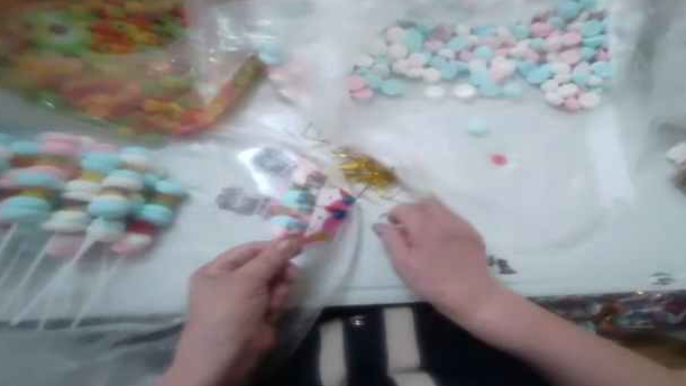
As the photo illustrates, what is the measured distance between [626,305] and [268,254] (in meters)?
0.638

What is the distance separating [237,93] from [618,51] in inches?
19.31

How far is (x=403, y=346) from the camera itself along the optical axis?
0.311 metres

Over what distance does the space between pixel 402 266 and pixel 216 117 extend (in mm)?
289

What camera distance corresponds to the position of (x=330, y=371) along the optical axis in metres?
0.299

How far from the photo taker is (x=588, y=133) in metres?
0.413

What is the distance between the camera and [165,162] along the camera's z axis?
1.349 ft

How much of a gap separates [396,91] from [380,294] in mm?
311

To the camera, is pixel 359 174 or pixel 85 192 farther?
pixel 359 174

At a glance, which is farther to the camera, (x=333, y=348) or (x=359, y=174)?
(x=359, y=174)

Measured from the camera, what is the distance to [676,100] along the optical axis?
1.209 ft

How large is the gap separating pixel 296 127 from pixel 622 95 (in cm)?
43.1

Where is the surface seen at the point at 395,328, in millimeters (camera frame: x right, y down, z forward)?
(50, 160, 336)

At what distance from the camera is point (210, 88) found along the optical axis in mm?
390

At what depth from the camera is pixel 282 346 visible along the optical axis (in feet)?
1.045

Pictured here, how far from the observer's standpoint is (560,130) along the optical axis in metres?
0.421

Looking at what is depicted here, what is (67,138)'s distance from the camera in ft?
1.144

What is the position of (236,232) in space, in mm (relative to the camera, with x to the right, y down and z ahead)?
(-104, 51, 388)

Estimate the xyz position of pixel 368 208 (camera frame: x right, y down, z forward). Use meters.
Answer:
(0.030, 0.022, 0.392)

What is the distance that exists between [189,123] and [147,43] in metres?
0.169
